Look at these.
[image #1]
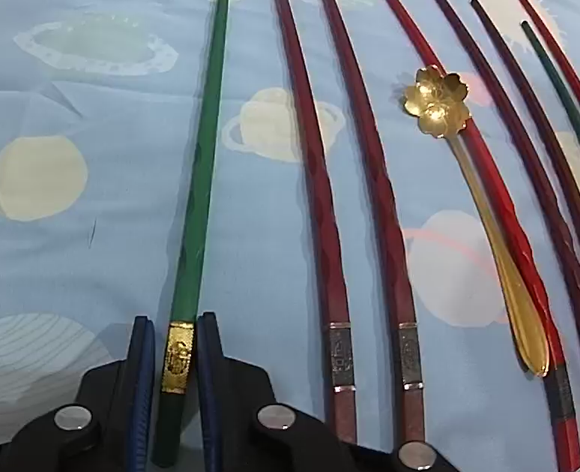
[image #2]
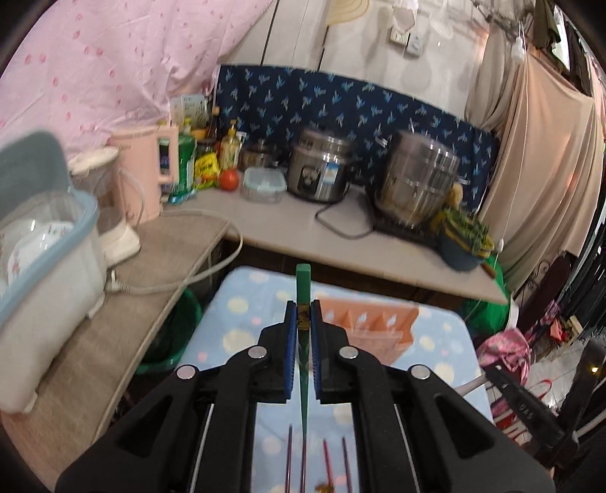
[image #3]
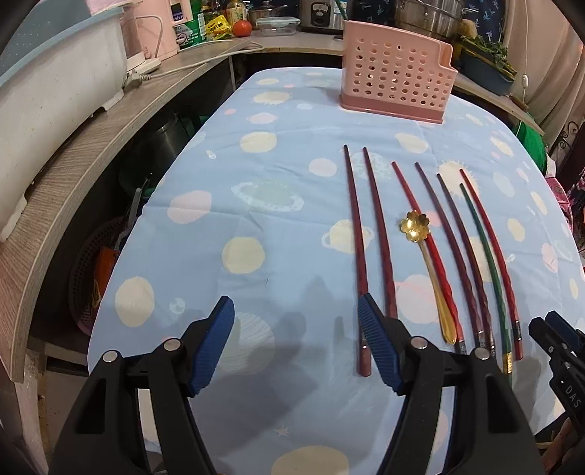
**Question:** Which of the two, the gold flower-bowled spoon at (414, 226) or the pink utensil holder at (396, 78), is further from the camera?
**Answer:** the pink utensil holder

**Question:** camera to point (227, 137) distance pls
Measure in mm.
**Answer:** 272 mm

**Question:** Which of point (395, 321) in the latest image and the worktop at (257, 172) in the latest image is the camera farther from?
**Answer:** the worktop at (257, 172) in the latest image

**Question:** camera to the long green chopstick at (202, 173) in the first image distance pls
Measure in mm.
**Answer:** 145 mm

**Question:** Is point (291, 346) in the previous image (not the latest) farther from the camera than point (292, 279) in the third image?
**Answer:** no

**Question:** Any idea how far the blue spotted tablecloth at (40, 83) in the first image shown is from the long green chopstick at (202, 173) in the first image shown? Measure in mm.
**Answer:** 76 mm

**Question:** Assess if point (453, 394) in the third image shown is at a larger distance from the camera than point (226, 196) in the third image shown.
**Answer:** no

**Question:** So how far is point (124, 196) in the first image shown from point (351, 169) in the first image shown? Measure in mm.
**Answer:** 76 mm

